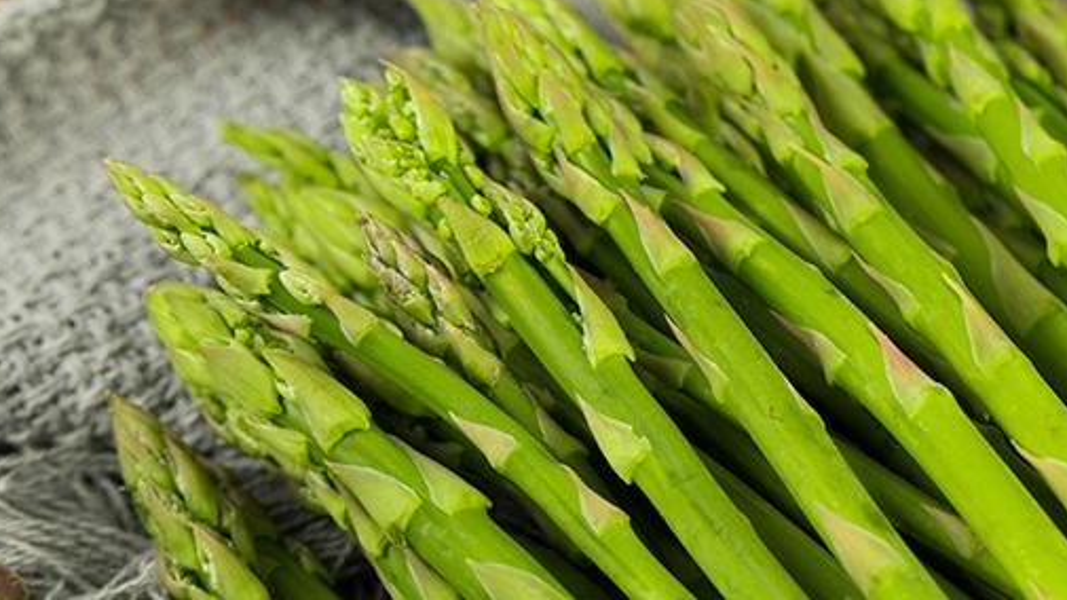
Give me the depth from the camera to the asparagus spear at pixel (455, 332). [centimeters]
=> 40.1 centimetres from the camera.
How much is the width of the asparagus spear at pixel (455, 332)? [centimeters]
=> Around 1.1 centimetres, I'd say.
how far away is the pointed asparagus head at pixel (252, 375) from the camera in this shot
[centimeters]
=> That's 40.4 centimetres.
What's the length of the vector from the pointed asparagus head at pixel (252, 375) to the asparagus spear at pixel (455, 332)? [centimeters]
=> Roughly 3.3 centimetres in a straight line.
